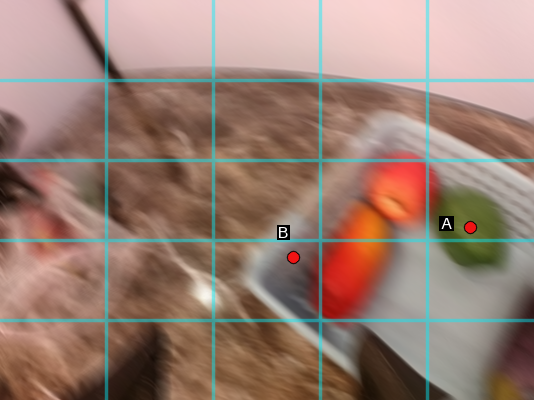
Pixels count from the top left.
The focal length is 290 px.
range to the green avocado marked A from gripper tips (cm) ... 20.2
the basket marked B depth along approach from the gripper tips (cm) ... 12.1
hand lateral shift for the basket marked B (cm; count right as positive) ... 2.6
